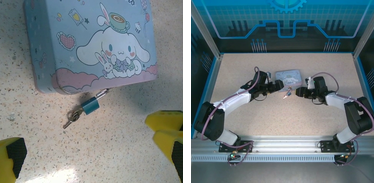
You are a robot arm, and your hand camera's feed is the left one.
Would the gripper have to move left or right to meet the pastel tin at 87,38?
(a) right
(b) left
b
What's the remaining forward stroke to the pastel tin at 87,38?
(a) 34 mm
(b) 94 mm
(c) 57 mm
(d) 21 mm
b
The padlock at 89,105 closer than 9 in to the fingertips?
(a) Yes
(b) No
a
